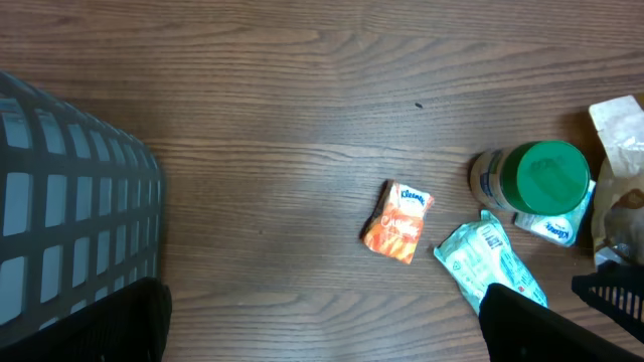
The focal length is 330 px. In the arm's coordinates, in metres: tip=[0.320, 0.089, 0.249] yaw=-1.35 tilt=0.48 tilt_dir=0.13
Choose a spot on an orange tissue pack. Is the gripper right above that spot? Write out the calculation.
Orange tissue pack: at (394, 224)
Where the gripper would land: (310, 217)
Gap right in the image ≈ 0.084 m
Gap up in the image ≈ -0.004 m
Image right, in the arm's axes = (cos(yaw), sin(yaw)) = (cos(-1.35), sin(-1.35)) = (0.219, -0.976)
Image up, in the arm's axes = (-sin(yaw), cos(yaw)) = (0.976, 0.219)
Move = gap right · image right + gap up · image up = 0.084 · (0.219, -0.976) + (-0.004) · (0.976, 0.219) = (0.014, -0.083) m
New position = tip + move = (0.320, 0.089) + (0.014, -0.083) = (0.334, 0.006) m
Distance to move = √(0.014² + (-0.083)²) = 0.084 m
Lined up (within 0.02 m)? 0.084 ≥ 0.02, so no
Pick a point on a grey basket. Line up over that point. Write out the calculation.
Grey basket: at (84, 180)
Where the gripper would land: (310, 217)
Gap right in the image ≈ -0.137 m
Gap up in the image ≈ 0.035 m
Image right, in the arm's axes = (cos(yaw), sin(yaw)) = (cos(-1.35), sin(-1.35)) = (0.219, -0.976)
Image up, in the arm's axes = (-sin(yaw), cos(yaw)) = (0.976, 0.219)
Move = gap right · image right + gap up · image up = -0.137 · (0.219, -0.976) + 0.035 · (0.976, 0.219) = (0.004, 0.141) m
New position = tip + move = (0.320, 0.089) + (0.004, 0.141) = (0.324, 0.230) m
Distance to move = √(0.004² + 0.141²) = 0.141 m
Lined up before the move (within 0.02 m)? 0.141 ≥ 0.02, so no
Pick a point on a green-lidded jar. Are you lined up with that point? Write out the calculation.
Green-lidded jar: at (530, 176)
Where the gripper would land: (310, 217)
Gap right in the image ≈ 0.187 m
Gap up in the image ≈ 0.044 m
Image right, in the arm's axes = (cos(yaw), sin(yaw)) = (cos(-1.35), sin(-1.35)) = (0.219, -0.976)
Image up, in the arm's axes = (-sin(yaw), cos(yaw)) = (0.976, 0.219)
Move = gap right · image right + gap up · image up = 0.187 · (0.219, -0.976) + 0.044 · (0.976, 0.219) = (0.084, -0.173) m
New position = tip + move = (0.320, 0.089) + (0.084, -0.173) = (0.404, -0.084) m
Distance to move = √(0.084² + (-0.173)²) = 0.192 m
Lined up (within 0.02 m)? 0.192 ≥ 0.02, so no
